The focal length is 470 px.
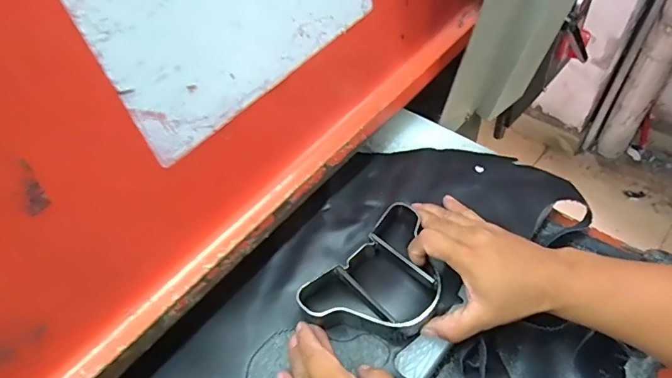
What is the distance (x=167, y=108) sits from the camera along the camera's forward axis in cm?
31.9

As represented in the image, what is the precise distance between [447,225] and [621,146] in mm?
1733

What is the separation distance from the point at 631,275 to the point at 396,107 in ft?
0.900

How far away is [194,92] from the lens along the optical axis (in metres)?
0.329

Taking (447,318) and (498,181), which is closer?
(447,318)

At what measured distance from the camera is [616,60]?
1581 millimetres

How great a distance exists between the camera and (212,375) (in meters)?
0.411

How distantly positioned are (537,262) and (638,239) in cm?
156.6

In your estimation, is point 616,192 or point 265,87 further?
point 616,192

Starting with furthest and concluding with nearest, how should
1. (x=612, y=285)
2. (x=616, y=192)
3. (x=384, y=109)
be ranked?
(x=616, y=192)
(x=384, y=109)
(x=612, y=285)

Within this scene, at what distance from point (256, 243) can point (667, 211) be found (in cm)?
177.8

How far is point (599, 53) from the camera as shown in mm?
1552

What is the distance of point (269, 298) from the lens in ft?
1.479

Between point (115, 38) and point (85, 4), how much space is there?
0.96 inches

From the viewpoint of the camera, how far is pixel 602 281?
370 mm

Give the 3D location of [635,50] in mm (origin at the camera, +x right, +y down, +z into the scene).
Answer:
(994, -458, 1546)

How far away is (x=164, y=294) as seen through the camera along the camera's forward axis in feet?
1.270

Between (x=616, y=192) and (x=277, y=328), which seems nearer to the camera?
(x=277, y=328)

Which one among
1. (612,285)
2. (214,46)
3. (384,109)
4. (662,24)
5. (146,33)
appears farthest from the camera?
(662,24)

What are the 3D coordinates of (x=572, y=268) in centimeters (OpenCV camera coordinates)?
(19.6, 6.5, 38.7)

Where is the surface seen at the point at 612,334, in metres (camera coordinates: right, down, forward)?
(0.218, 0.115, 0.368)

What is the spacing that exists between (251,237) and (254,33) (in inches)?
7.14

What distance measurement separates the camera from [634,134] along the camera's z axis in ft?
5.927
